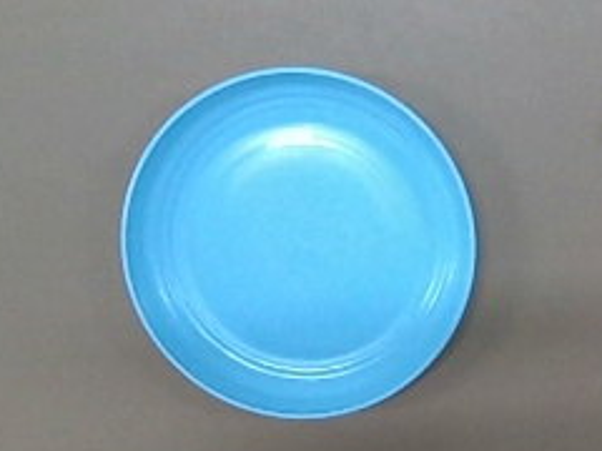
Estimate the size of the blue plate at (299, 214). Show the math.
Physical size: about 19.7 cm
Edge pixels: (124, 243), (475, 243)
Size in pixels = 475 - 124 = 351 px
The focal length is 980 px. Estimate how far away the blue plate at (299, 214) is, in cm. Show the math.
Distance = focal length * physical size / size in pixels = 980 * 19.7 / 351 = 55.0 cm
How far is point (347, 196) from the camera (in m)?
0.556
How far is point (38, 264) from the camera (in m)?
0.570
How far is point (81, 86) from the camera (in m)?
0.554
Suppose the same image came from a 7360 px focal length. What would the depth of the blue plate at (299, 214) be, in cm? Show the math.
Distance = focal length * physical size / size in pixels = 7360 * 19.7 / 351 = 413.1 cm
